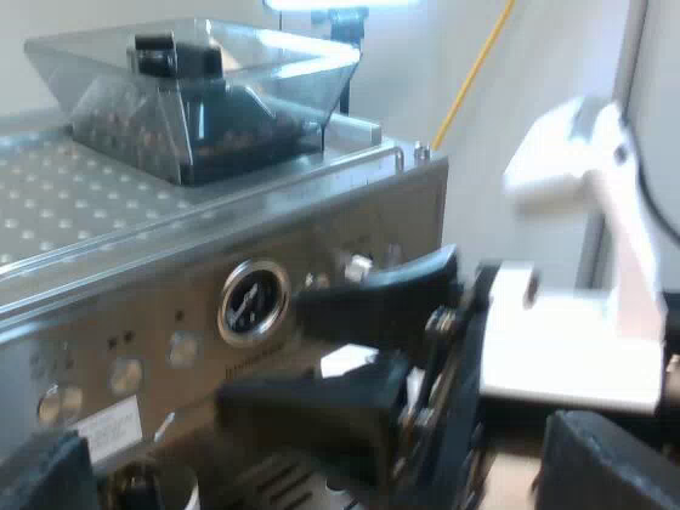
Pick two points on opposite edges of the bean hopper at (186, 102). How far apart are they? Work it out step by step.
True size ≈ 16.5 cm
Endpoints: (57, 102), (338, 102)
Apparent size = 338 − 57 = 281 px
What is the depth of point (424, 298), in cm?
28.7
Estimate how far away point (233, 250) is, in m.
0.338
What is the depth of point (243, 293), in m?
0.354
